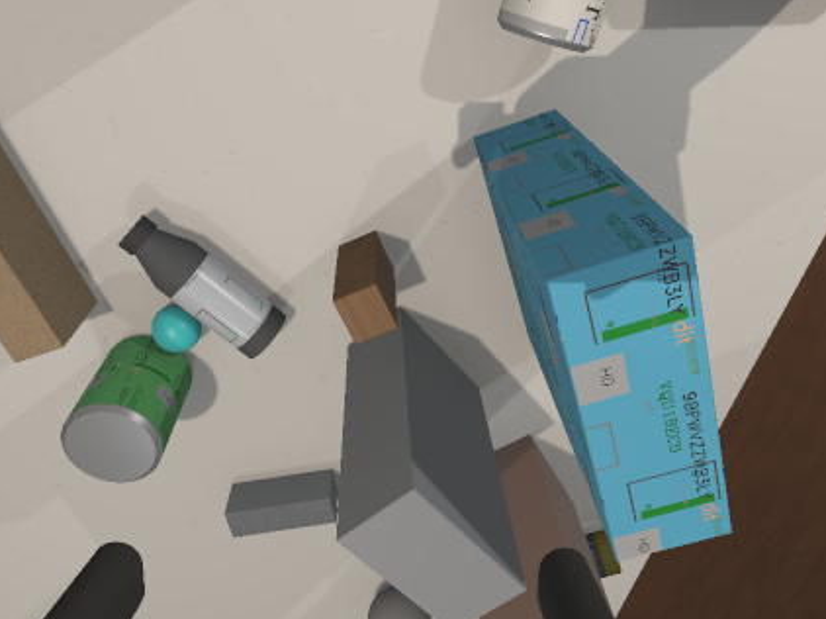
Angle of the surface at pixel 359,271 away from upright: 0 deg
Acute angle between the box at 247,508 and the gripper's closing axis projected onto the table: 10 deg
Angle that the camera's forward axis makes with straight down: 27 deg
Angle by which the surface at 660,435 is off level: 0 deg
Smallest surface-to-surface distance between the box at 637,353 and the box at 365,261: 9.1cm
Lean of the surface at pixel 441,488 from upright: 0 deg
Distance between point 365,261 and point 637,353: 24.3cm
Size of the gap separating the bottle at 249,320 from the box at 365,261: 6.2cm
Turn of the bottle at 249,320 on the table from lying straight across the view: 45 deg
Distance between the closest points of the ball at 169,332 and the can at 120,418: 0.6cm
